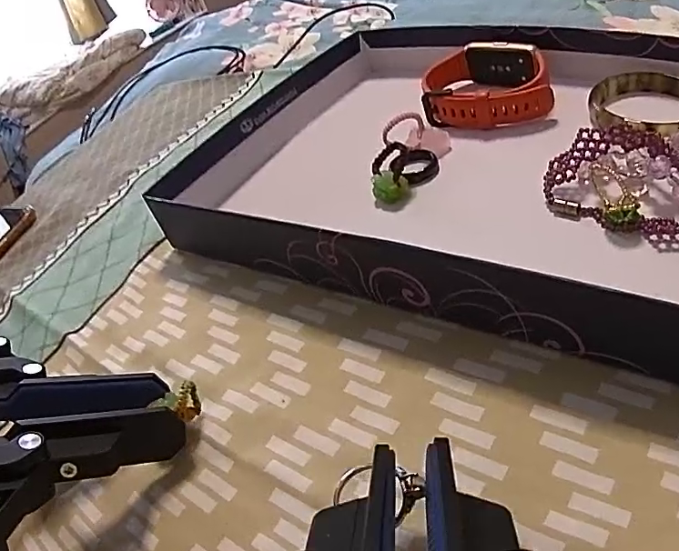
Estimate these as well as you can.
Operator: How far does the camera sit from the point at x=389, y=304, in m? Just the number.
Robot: 0.19
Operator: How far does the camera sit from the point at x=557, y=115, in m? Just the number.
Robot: 0.25
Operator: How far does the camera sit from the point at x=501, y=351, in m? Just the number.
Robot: 0.16
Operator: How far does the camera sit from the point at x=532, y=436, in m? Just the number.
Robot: 0.14
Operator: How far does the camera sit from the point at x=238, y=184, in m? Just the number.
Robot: 0.29
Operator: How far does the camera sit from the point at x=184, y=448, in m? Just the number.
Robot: 0.18
